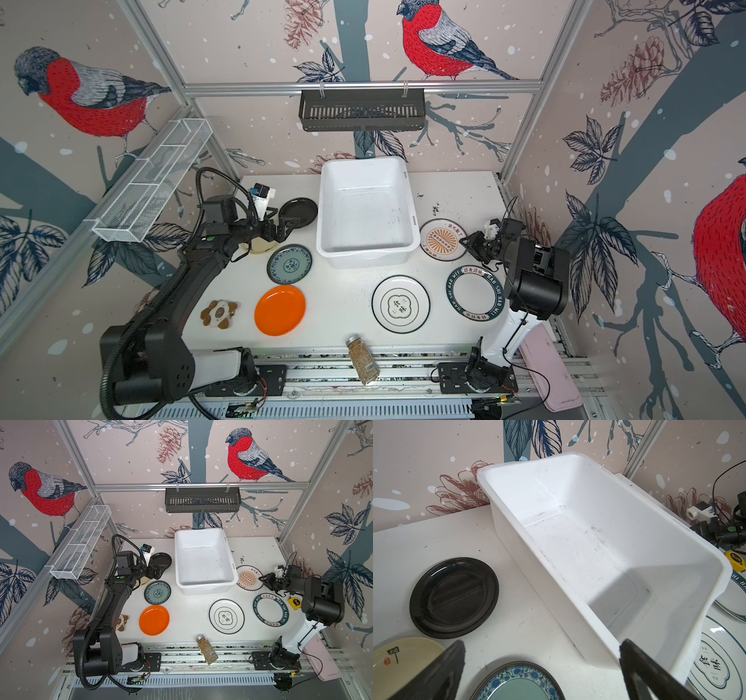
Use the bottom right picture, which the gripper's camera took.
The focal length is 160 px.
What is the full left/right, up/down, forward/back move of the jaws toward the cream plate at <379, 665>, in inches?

left 9.3, down 5.9, forward 3.2

